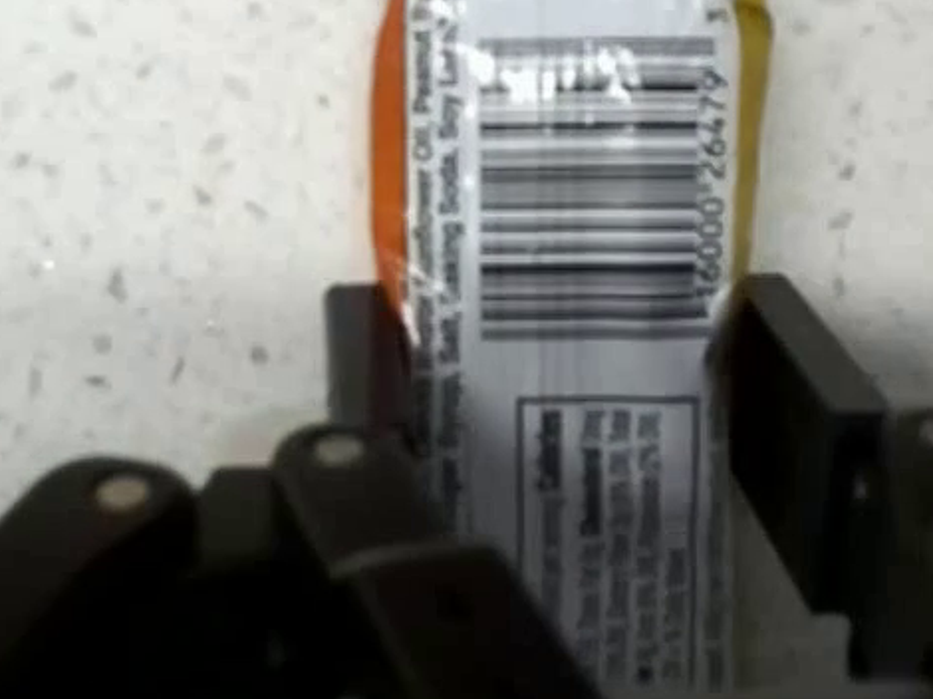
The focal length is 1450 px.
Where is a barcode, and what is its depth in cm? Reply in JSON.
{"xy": [596, 106], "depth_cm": 16.0}
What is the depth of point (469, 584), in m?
0.099
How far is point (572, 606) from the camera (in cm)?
16.4
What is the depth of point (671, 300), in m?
0.161
